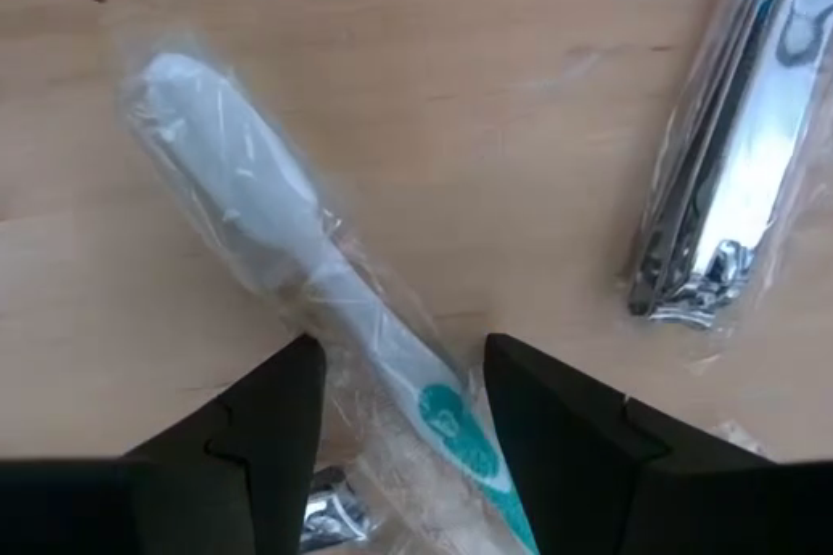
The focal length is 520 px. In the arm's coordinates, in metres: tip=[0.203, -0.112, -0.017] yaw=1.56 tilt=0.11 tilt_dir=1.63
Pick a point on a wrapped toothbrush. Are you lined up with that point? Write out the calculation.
Wrapped toothbrush: at (299, 282)
Spot straight below the gripper: (407, 360)
Gap right in the image: about -0.021 m
Gap up in the image: about 0.020 m
Image right, in the arm's axes = (cos(yaw), sin(yaw)) = (cos(1.56), sin(1.56)) = (0.011, 1.000)
Image up, in the arm's axes = (-sin(yaw), cos(yaw)) = (-1.000, 0.011)
Move = gap right * image right + gap up * image up = -0.021 * (0.011, 1.000) + 0.020 * (-1.000, 0.011) = (-0.020, -0.021) m
New position = tip + move = (0.203, -0.112) + (-0.020, -0.021) = (0.183, -0.133) m
Length of the move = sqrt((-0.020)^2 + (-0.021)^2) = 0.029 m
Lined up (within 0.02 m)? 0.029 >= 0.02, so no
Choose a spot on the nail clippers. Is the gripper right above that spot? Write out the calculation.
Nail clippers: at (742, 153)
Spot straight below the gripper: (407, 360)
Gap right in the image: about 0.058 m
Gap up in the image: about 0.044 m
Image right, in the arm's axes = (cos(yaw), sin(yaw)) = (cos(1.56), sin(1.56)) = (0.011, 1.000)
Image up, in the arm's axes = (-sin(yaw), cos(yaw)) = (-1.000, 0.011)
Move = gap right * image right + gap up * image up = 0.058 * (0.011, 1.000) + 0.044 * (-1.000, 0.011) = (-0.043, 0.058) m
New position = tip + move = (0.203, -0.112) + (-0.043, 0.058) = (0.160, -0.054) m
Length of the move = sqrt((-0.043)^2 + 0.058^2) = 0.072 m
Lined up (within 0.02 m)? 0.072 >= 0.02, so no
